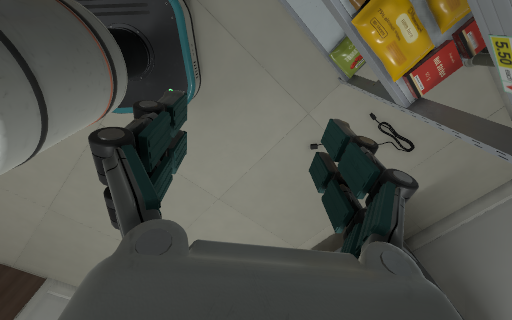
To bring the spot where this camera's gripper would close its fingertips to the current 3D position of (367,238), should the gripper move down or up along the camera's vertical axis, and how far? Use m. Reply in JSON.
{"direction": "down", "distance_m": 0.040}

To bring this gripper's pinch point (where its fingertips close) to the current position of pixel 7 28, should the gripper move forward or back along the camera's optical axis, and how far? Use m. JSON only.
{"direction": "forward", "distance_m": 0.135}

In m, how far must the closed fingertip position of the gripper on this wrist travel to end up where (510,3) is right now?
0.281

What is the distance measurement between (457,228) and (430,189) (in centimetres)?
39.0

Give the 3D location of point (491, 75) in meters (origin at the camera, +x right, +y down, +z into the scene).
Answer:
(1.236, -0.443, 1.115)

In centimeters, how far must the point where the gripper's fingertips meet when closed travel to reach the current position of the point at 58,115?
39.3

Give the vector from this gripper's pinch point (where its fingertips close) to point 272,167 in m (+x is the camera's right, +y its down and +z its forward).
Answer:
(0.104, 0.059, 1.190)

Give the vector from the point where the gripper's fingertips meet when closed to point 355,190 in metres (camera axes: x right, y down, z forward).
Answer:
(0.052, 0.028, -0.038)

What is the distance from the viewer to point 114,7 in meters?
0.738

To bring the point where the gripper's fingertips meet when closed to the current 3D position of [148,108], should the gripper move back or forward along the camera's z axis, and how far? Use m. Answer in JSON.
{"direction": "back", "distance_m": 0.042}

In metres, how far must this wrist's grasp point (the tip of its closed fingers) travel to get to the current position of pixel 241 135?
1.081

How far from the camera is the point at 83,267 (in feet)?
5.695

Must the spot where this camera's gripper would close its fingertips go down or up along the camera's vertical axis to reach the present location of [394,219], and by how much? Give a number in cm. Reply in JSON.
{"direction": "down", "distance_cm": 3.2}

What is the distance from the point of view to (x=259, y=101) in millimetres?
1126

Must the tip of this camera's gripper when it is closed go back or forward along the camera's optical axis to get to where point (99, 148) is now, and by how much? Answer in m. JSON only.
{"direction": "back", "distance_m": 0.072}

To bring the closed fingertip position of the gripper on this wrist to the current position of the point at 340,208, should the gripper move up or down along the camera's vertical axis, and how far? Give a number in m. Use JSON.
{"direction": "down", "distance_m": 0.040}

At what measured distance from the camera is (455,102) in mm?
1181

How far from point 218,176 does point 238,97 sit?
516mm

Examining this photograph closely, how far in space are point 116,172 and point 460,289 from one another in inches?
80.67

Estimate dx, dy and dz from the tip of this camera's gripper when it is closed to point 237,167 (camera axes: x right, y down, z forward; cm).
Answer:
(-11.5, 5.8, 117.7)
